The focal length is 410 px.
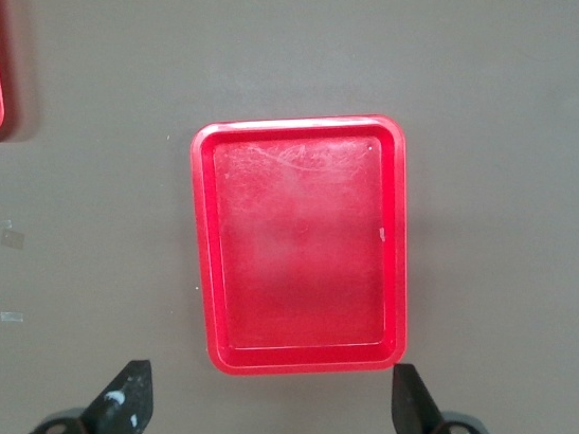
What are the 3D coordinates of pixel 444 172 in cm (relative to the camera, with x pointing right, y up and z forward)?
(20.3, 5.9, 53.2)

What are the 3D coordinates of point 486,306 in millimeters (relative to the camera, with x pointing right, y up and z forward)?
(273, -124, 555)

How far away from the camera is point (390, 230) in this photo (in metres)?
0.54

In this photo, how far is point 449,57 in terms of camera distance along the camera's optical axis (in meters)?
0.51

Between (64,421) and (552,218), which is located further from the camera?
(552,218)

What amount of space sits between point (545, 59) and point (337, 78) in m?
0.27

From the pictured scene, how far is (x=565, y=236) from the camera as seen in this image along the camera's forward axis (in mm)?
536

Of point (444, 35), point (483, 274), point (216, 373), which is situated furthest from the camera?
point (216, 373)

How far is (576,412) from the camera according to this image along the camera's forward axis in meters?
0.57

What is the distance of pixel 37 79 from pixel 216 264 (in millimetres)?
332

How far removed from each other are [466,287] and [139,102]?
0.50 meters

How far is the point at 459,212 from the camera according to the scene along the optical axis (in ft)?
1.77

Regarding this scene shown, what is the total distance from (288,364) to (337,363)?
6.6 centimetres

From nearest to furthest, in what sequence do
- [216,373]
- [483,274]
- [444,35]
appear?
[444,35], [483,274], [216,373]

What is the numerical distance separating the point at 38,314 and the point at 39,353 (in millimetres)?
58

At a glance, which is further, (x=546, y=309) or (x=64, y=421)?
(x=546, y=309)

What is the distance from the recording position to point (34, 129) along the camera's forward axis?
0.55 m

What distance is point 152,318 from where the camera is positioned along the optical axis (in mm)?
578

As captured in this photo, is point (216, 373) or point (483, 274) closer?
point (483, 274)

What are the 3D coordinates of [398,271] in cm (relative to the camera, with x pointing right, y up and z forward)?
(14.5, -7.2, 53.8)

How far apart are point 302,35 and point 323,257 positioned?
28.8 centimetres

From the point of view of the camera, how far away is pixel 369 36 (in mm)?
513

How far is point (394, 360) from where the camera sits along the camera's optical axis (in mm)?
549
